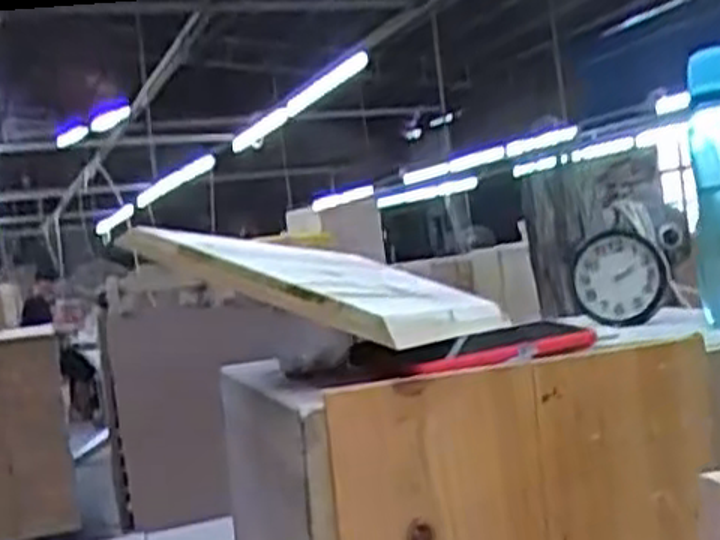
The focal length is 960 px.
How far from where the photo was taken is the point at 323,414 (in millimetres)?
621

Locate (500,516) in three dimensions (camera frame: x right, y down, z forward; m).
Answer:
(0.094, 0.165, 0.639)

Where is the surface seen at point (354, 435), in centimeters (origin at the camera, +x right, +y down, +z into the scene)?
(-0.3, 10.4, 60.4)

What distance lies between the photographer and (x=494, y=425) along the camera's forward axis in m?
0.626

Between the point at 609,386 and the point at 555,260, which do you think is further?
the point at 555,260

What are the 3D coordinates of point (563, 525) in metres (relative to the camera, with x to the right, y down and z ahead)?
(0.139, 0.175, 0.653)

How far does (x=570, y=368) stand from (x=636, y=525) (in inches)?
4.80

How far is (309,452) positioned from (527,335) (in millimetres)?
233

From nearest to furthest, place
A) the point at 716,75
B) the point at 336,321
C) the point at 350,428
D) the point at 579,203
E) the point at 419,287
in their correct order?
the point at 350,428
the point at 336,321
the point at 716,75
the point at 419,287
the point at 579,203

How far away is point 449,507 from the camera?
62.9 cm

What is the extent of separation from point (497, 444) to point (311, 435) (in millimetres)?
123

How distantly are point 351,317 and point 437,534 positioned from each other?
15.5 cm

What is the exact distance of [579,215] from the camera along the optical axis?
2.024 meters

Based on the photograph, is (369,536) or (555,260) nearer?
(369,536)

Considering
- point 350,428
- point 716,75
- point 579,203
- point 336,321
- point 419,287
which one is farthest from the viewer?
point 579,203

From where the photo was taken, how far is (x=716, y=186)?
0.788m

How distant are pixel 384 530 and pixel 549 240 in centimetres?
144.7

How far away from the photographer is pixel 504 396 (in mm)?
628

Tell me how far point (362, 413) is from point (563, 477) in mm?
152

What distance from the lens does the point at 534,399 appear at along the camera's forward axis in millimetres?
635

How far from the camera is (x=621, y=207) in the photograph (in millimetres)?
1878

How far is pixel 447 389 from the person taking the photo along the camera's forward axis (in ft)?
2.034
